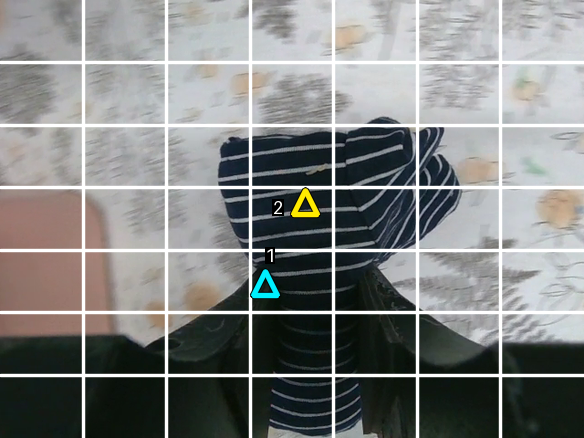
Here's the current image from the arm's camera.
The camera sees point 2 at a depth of 117 millimetres.
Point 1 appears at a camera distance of 115 millimetres.
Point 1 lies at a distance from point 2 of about 26 millimetres.
